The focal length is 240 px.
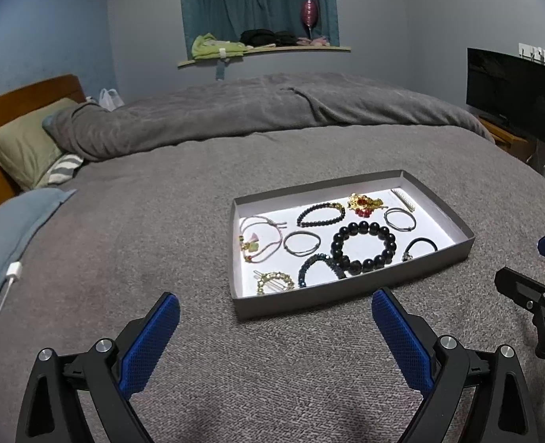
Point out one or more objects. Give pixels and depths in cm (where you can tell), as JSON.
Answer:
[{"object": "dark blue beaded strand", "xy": [318, 269]}, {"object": "thinner dark beaded bracelet", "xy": [321, 214]}, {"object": "small pearl bar", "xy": [402, 199], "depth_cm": 35.4}, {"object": "shallow grey tray", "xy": [316, 302], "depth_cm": 22.6}, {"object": "pink cord bracelet", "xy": [261, 237]}, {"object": "gold hair clip", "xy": [275, 281], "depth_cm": 26.5}]

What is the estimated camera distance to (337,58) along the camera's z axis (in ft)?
6.211

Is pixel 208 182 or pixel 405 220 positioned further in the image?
pixel 208 182

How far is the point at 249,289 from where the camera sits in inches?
10.28

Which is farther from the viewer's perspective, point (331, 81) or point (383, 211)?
point (331, 81)

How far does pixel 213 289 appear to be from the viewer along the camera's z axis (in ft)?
0.883

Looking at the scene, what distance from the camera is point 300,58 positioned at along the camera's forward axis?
189.4 cm

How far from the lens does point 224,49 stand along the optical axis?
173.2cm

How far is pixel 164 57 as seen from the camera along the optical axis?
1715mm

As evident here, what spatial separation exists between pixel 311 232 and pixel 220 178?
261mm

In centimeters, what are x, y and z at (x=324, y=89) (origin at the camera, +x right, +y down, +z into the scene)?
(18.3, -47.1, 76.2)

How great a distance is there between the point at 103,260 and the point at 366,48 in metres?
2.589

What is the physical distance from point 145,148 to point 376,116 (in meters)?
0.809

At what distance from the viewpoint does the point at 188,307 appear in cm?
24.9

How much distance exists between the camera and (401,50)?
69.97 inches

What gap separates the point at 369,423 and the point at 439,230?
26.9 cm

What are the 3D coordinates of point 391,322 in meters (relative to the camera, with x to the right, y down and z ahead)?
(0.048, 0.041, 0.084)

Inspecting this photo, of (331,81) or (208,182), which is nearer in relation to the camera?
(208,182)
